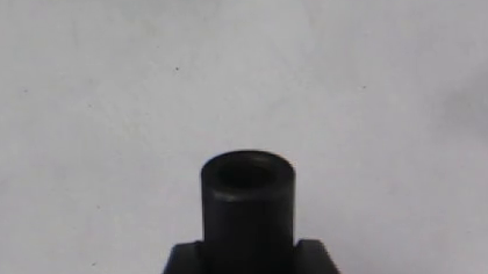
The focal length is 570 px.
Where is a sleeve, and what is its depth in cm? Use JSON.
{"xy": [248, 202], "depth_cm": 9.9}
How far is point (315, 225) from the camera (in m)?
0.289
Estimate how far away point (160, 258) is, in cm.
30.8
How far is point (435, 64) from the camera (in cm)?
27.5
